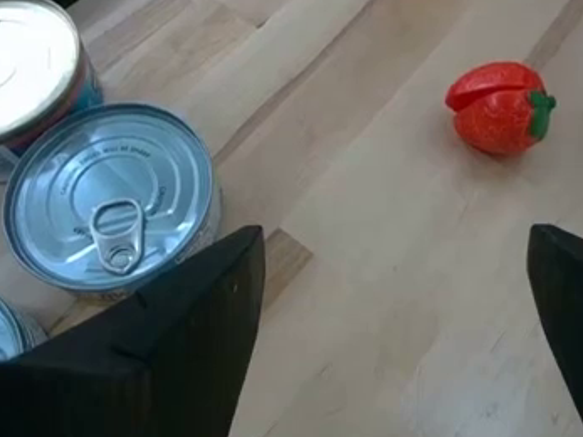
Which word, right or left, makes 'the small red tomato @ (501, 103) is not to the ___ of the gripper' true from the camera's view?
left
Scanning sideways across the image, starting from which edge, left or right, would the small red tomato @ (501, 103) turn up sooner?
right
